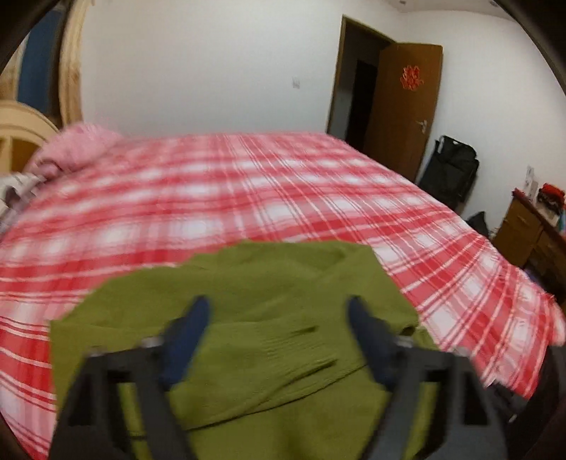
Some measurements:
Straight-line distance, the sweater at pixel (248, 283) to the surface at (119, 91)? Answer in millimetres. 1915 mm.
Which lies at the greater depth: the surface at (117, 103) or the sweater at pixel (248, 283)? The surface at (117, 103).
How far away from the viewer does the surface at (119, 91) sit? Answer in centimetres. 105.5 cm.
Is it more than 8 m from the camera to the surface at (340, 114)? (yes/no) No.
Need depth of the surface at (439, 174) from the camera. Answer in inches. 64.5 in.
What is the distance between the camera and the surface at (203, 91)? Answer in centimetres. 146.4 cm.
